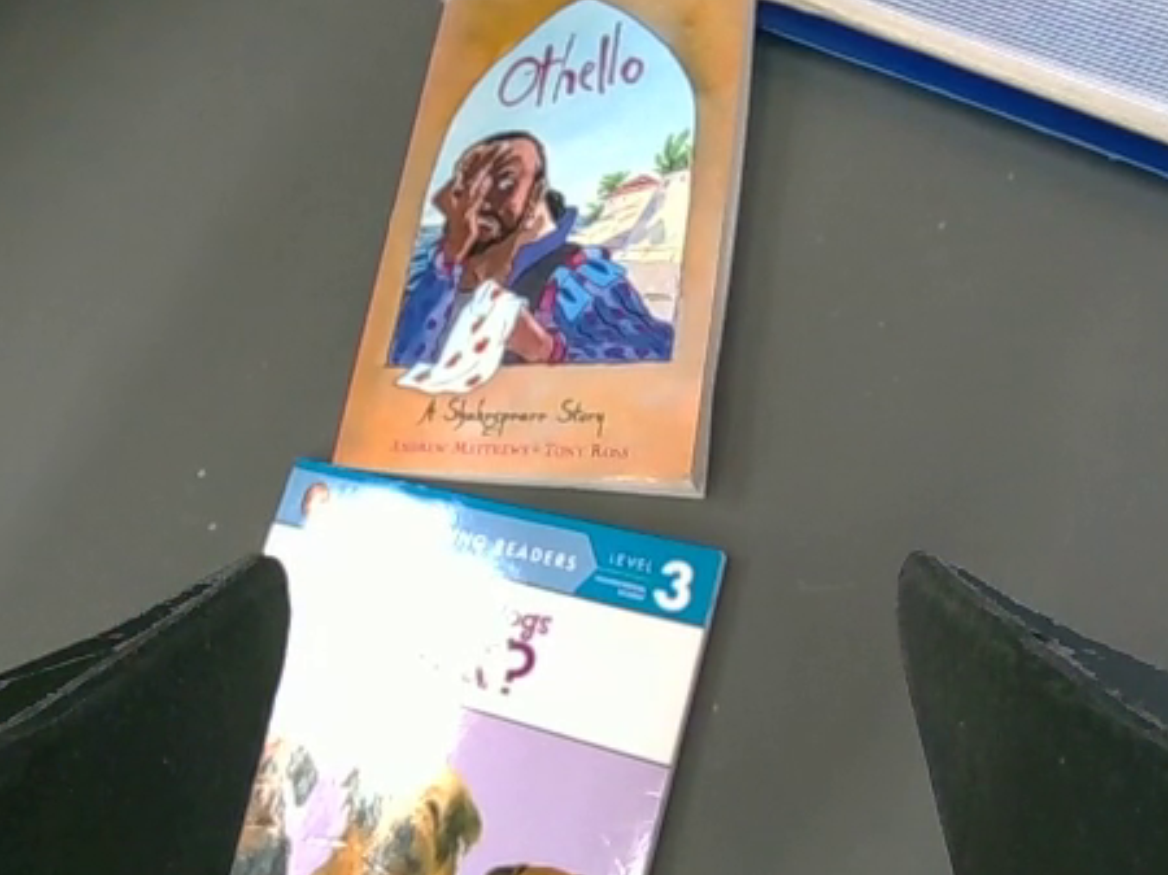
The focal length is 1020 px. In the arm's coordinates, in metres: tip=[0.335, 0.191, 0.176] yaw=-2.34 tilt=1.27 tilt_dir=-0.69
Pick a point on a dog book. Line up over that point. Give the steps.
Dog book: at (442, 865)
Spot straight below the gripper: (724, 716)
Error right in the image ≈ -0.083 m
Error up in the image ≈ -0.041 m
Image right, in the arm's axes = (cos(yaw), sin(yaw)) = (cos(-2.34), sin(-2.34)) = (-0.696, -0.718)
Image up, in the arm's axes = (-sin(yaw), cos(yaw)) = (0.718, -0.696)
Move = error right * image right + error up * image up = -0.083 * (-0.696, -0.718) + (-0.041) * (0.718, -0.696) = (0.028, 0.088) m
Goal = tip + move = (0.335, 0.191) + (0.028, 0.088) = (0.363, 0.279) m
Distance to move = sqrt(0.028^2 + 0.088^2) = 0.092 m
Lined up already (within 0.02 m)? 0.092 >= 0.02, so no
